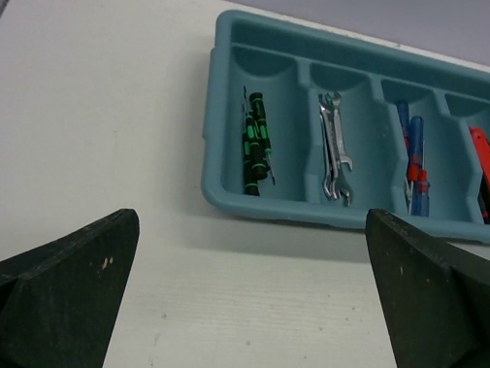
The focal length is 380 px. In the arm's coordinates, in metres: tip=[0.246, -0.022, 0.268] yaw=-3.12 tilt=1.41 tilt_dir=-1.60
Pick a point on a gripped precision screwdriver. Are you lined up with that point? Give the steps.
Gripped precision screwdriver: pixel (255, 97)
Going straight down, the gripper lands at: (182, 324)
Offset right in the picture ≈ 0.072 m
Offset up in the picture ≈ 0.312 m
Picture right, in the arm's axes = (cos(yaw), sin(yaw)) = (cos(-3.12), sin(-3.12)) = (-1.000, -0.022)
Picture up, in the arm's axes = (-sin(yaw), cos(yaw)) = (0.022, -1.000)
Move = offset right × picture right + offset up × picture up = 0.072 × (-1.000, -0.022) + 0.312 × (0.022, -1.000) = (-0.065, -0.314) m
New position = tip + move = (0.246, -0.022) + (-0.065, -0.314) = (0.181, -0.336) m
Length of the move = √((-0.065)² + (-0.314)²) = 0.321 m
Lined up (within 0.02 m)? 0.321 ≥ 0.02, so no
